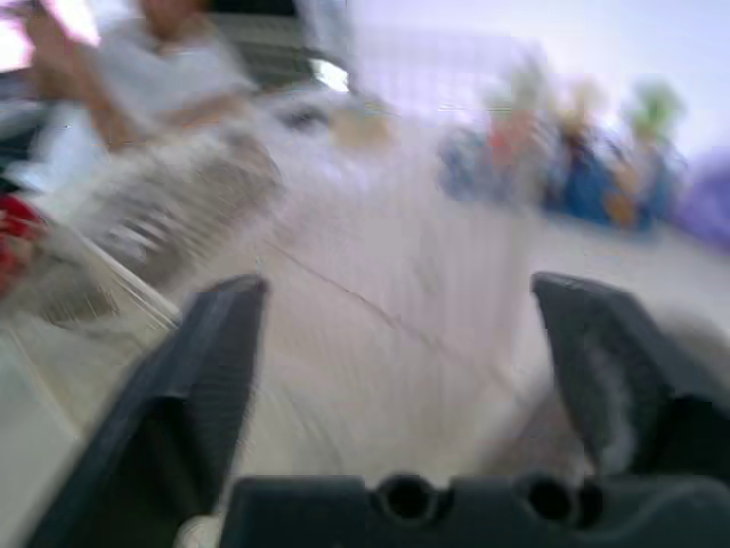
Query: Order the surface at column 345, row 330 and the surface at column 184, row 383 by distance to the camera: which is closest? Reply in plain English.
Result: Of the surface at column 345, row 330 and the surface at column 184, row 383, the camera is closer to the surface at column 184, row 383.
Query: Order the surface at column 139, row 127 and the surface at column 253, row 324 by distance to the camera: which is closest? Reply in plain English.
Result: Of the surface at column 139, row 127 and the surface at column 253, row 324, the camera is closer to the surface at column 253, row 324.
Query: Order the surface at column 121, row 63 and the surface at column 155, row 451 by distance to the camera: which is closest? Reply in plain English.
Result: Of the surface at column 121, row 63 and the surface at column 155, row 451, the camera is closer to the surface at column 155, row 451.
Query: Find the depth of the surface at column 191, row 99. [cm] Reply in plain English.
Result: From where the picture was taken, the surface at column 191, row 99 is about 91.6 cm away.
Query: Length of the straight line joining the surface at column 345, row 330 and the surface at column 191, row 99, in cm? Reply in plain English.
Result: The estimated distance from the surface at column 191, row 99 to the surface at column 345, row 330 is 74.8 cm.
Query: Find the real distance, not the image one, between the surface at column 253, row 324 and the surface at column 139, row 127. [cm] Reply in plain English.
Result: Taking depth into account, the surface at column 253, row 324 and the surface at column 139, row 127 are 95.4 cm apart.
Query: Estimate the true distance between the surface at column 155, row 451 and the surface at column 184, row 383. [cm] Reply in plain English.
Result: distance from the surface at column 155, row 451 to the surface at column 184, row 383 is roughly 1.0 cm
